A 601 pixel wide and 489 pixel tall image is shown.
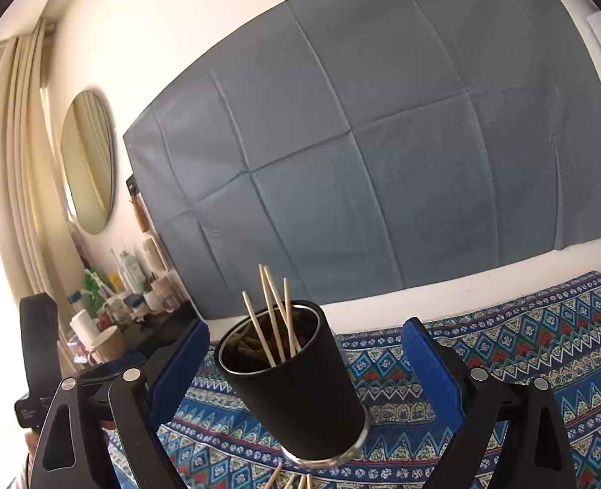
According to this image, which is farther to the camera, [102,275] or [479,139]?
[102,275]

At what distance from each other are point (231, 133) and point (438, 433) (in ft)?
1.888

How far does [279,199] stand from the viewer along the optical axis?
1.564ft

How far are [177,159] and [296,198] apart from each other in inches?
12.51

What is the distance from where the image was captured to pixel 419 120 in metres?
0.337

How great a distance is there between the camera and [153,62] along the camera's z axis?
0.452 meters

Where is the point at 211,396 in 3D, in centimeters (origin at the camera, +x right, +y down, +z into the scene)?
(-15.9, 26.8, 37.4)

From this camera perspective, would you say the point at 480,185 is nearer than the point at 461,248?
Yes

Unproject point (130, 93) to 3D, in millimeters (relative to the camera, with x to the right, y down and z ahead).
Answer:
(-486, -436, 513)

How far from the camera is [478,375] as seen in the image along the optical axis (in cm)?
6.2

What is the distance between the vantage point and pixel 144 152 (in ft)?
1.859

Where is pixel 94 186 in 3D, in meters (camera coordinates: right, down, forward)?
(-0.765, -0.221, 0.699)

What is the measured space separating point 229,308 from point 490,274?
0.626m

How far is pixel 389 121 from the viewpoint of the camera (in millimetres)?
357

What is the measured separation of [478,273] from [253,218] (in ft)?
1.505

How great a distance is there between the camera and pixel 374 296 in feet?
1.596

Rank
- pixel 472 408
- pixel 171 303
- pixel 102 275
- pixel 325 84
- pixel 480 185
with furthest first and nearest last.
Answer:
pixel 102 275
pixel 171 303
pixel 325 84
pixel 480 185
pixel 472 408

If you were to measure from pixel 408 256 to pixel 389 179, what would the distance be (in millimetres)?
141

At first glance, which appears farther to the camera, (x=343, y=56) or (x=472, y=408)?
(x=343, y=56)

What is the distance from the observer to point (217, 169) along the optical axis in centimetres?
50.2

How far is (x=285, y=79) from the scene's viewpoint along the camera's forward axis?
0.385m

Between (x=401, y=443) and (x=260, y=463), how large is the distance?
0.554 ft

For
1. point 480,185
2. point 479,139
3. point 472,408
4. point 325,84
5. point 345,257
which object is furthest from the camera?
point 345,257
